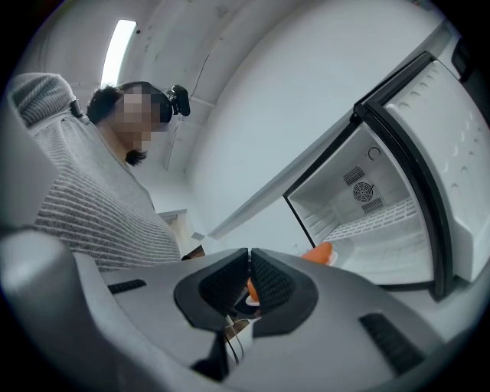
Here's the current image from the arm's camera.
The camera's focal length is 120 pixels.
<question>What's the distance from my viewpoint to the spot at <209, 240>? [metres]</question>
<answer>about 2.03 meters</answer>
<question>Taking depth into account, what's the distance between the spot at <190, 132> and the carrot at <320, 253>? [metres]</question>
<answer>about 2.18 meters</answer>
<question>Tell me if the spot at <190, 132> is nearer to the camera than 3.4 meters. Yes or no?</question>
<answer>yes</answer>
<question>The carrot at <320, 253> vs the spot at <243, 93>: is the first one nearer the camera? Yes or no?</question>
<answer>yes</answer>
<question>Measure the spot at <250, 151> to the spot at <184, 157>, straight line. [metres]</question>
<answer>about 1.65 meters</answer>
